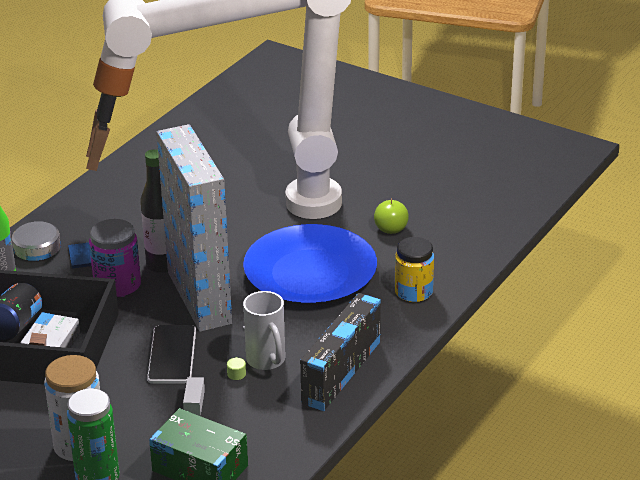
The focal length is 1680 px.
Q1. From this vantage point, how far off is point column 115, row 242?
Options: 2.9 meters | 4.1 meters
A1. 2.9 meters

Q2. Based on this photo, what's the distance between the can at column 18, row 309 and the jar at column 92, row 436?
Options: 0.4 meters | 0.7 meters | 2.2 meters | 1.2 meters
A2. 0.4 meters

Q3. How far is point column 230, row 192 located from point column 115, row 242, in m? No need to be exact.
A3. 0.4 meters

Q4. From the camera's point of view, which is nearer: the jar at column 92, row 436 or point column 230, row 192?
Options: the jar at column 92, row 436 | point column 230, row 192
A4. the jar at column 92, row 436

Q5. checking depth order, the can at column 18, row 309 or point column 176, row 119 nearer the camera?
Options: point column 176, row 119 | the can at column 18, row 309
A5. the can at column 18, row 309

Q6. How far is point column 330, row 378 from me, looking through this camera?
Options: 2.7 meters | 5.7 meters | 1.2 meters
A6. 2.7 meters

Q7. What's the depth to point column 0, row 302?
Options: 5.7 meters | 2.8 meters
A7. 2.8 meters

